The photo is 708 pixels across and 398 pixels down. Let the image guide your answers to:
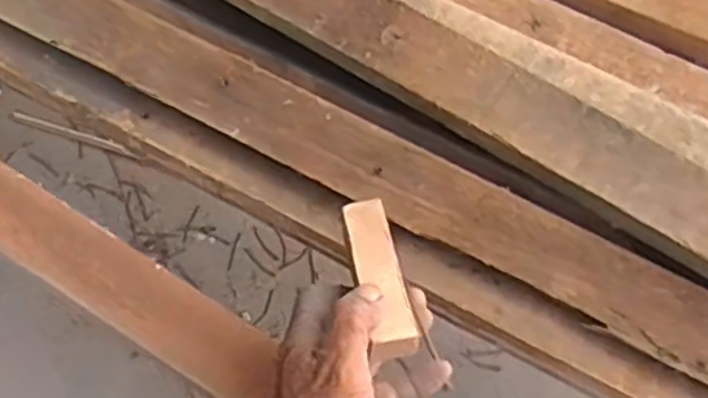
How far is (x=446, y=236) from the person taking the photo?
23.15 inches

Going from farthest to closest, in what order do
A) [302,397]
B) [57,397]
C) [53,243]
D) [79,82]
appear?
1. [57,397]
2. [79,82]
3. [53,243]
4. [302,397]

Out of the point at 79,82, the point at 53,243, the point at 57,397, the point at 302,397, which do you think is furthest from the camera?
the point at 57,397

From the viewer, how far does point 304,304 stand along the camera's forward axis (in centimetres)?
47.5

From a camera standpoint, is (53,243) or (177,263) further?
(177,263)

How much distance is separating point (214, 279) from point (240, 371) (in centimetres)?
83.3

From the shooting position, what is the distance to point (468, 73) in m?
0.563

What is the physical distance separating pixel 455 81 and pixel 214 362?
270 mm

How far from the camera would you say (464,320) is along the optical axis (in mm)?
609

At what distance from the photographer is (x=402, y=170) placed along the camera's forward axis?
0.580 metres

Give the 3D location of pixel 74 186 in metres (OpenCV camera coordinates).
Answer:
(-0.527, -0.022, 1.355)

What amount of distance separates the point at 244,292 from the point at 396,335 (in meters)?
0.963

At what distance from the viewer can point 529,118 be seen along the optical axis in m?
0.558

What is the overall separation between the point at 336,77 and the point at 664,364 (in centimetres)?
31.9

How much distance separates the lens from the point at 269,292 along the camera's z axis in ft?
4.535

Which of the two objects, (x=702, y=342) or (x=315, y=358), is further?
(x=702, y=342)

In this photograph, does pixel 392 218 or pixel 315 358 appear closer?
pixel 315 358

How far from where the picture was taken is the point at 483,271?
612mm

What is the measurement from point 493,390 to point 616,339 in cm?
82.8

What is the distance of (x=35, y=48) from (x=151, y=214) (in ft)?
2.604

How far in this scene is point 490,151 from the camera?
579 mm

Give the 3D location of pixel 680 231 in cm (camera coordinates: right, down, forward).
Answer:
(21.6, 2.0, 55.4)

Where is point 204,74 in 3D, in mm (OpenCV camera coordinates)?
(-119, -98, 578)
